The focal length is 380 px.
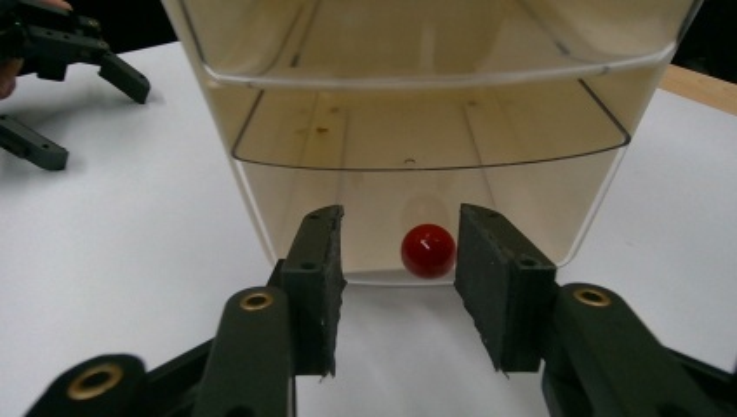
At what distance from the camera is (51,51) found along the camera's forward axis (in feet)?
0.916

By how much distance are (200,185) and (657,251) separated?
25.8cm

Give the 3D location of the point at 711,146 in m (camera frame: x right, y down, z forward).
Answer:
(0.219, -0.039, 0.239)

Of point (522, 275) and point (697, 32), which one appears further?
point (697, 32)

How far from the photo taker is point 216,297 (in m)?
0.179

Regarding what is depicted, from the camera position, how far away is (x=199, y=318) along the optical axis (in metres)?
0.171

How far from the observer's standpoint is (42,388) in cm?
15.3

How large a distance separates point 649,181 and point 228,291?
24.2 centimetres

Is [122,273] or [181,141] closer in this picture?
[122,273]

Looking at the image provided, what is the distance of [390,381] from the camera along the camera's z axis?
0.149 m

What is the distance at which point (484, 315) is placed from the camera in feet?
0.282

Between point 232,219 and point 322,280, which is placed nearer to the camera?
point 322,280

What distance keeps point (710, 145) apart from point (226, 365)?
0.311m

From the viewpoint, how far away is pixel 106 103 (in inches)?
12.71

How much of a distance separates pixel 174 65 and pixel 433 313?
358mm

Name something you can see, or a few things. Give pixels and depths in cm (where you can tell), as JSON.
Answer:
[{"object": "small red round knob", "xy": [430, 252], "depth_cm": 10.4}, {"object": "lowest clear drawer", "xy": [418, 204]}]

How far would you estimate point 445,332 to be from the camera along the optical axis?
0.162 metres

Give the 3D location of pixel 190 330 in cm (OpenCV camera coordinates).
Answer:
(-7.9, 5.5, 16.8)
